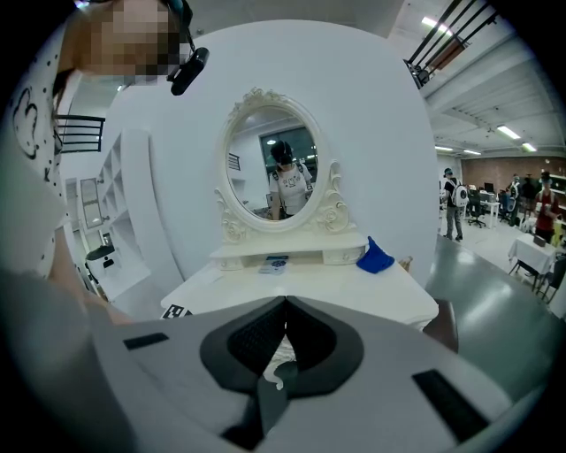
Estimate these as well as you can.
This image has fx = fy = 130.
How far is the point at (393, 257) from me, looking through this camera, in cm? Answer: 57.6 centimeters
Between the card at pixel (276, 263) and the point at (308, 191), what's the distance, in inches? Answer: 14.5 inches
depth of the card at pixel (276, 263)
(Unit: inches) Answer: 24.9 inches
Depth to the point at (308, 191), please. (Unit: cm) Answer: 58.9 centimeters
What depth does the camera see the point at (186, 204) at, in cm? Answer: 76.1 centimeters
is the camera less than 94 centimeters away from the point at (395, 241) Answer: yes
